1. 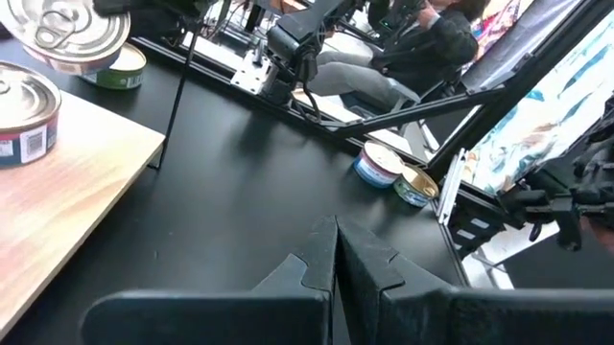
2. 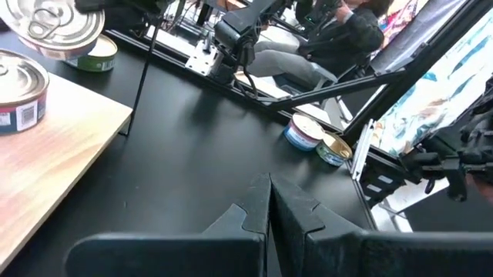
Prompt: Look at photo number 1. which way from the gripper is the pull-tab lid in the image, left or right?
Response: left

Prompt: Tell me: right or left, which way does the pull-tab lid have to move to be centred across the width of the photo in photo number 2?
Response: right

